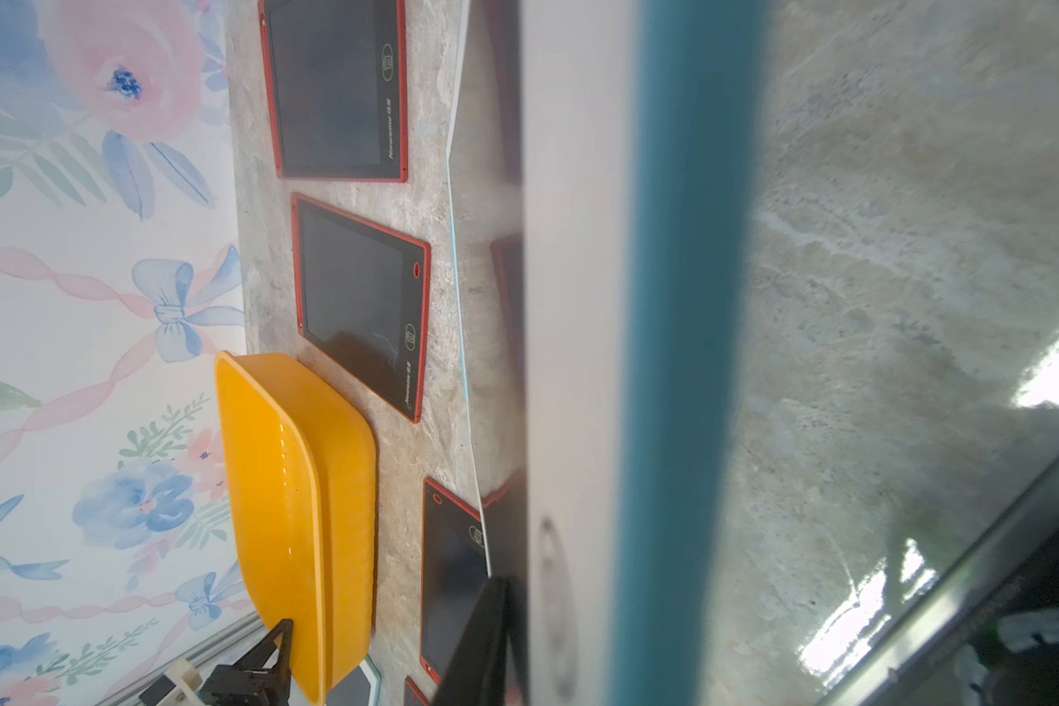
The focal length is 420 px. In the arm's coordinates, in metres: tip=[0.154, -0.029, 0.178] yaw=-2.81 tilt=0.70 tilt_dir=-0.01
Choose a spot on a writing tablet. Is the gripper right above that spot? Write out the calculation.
Writing tablet: pixel (363, 279)
Where the gripper would land: (731, 408)
Gap right in the picture ≈ -0.341 m
Gap up in the picture ≈ 0.047 m
Picture right, in the arm's axes = (cos(yaw), sin(yaw)) = (cos(-2.81), sin(-2.81)) = (-0.946, -0.326)
Picture up, in the arm's axes = (-sin(yaw), cos(yaw)) = (0.326, -0.946)
Move = gap right × picture right + gap up × picture up = -0.341 × (-0.946, -0.326) + 0.047 × (0.326, -0.946) = (0.338, 0.067) m
Target = tip + move = (0.154, -0.029) + (0.338, 0.067) = (0.492, 0.038) m
Length of the move = √(0.338² + 0.067²) = 0.345 m
Lined up (within 0.02 m)? 0.345 ≥ 0.02, so no
